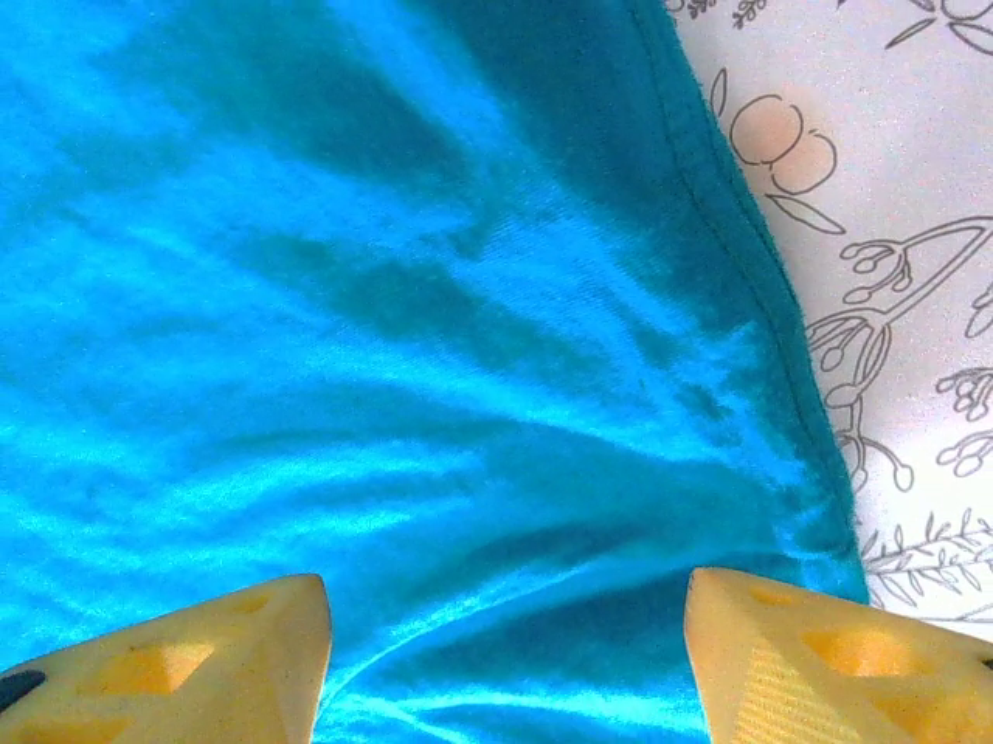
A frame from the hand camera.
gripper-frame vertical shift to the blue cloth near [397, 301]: Up by 3 centimetres
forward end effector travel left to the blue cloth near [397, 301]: 5 centimetres
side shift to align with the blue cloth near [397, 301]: Left by 2 centimetres
